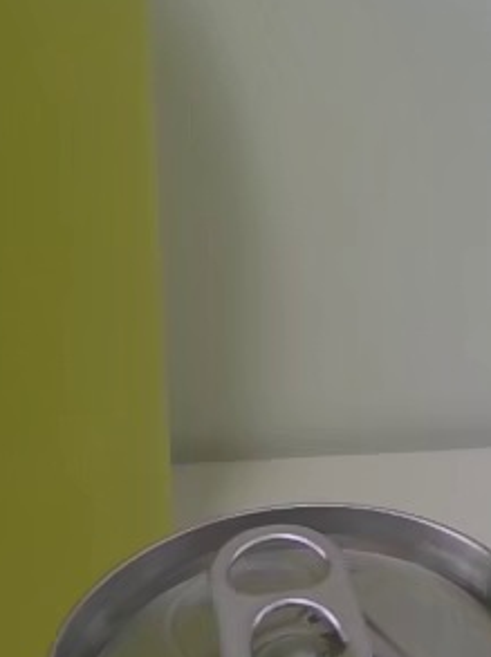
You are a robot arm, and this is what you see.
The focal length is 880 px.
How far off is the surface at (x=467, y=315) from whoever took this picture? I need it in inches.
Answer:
It's 13.1 inches away.
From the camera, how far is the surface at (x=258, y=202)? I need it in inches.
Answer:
It's about 12.6 inches away.
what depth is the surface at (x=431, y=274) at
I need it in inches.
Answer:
The surface at (x=431, y=274) sits about 12.9 inches away.
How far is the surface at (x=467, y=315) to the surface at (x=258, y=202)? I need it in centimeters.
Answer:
Looks like 8.9 centimeters.
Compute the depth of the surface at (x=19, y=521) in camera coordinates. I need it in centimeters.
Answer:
Roughly 19.4 centimeters from the viewpoint.
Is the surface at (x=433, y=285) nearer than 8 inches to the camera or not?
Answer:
No
